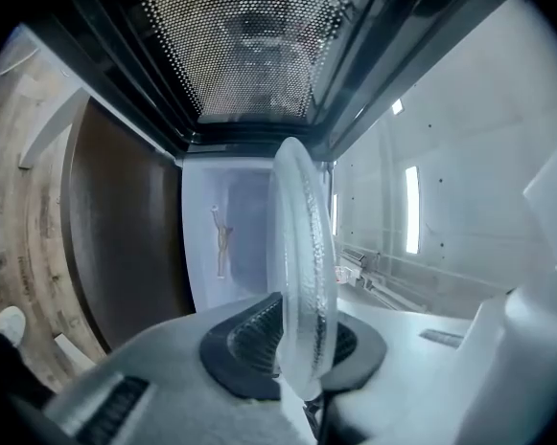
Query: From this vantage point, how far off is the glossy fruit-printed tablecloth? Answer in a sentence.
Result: No glossy fruit-printed tablecloth in view, so I can't say.
Query: Compute the depth of the spot at pixel <393, 254> in camera coordinates. Answer in a sentence.
Result: The camera is separated from the spot at pixel <393, 254> by 2.51 m.
Query: How far into the scene is the plate, counting from the camera? Answer in a sentence.
Result: The distance between the camera and the plate comes out to 0.09 m.
Query: Camera distance of the spot at pixel <370, 163>? Answer in a sentence.
Result: The camera sees the spot at pixel <370, 163> at a depth of 3.32 m.
